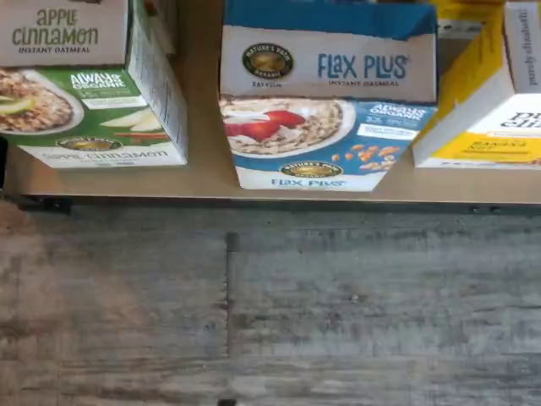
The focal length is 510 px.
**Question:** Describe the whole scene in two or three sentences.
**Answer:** Several boxes, including instant oatmeal, stand along the edge of a tan shelf, seen from above. Green, blue and yellow packages are in the front row, with parts of others behind them. Below the shelf is a grey floor with a wood-grain look.

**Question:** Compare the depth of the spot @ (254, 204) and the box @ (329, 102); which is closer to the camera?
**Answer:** box

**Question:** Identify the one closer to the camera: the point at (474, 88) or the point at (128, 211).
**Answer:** point at (474, 88)

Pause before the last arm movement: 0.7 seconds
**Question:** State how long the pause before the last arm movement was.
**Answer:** 0.7 seconds

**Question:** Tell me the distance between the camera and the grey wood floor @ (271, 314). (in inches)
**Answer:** 21.5

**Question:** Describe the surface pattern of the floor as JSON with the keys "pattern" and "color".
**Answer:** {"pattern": "wood grain", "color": "grey"}

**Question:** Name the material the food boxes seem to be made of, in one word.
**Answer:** Cardboard

